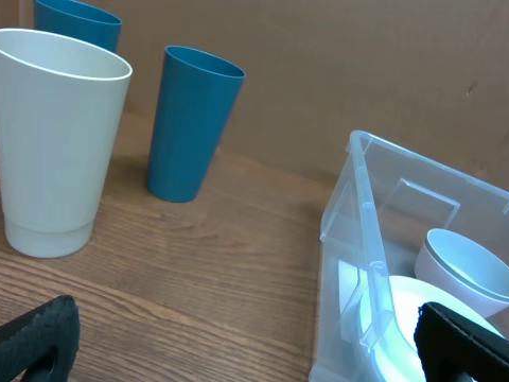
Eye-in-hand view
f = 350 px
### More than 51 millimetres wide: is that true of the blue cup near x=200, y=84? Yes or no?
yes

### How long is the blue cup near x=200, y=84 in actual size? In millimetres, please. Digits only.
180

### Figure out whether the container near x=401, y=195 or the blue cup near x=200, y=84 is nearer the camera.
blue cup

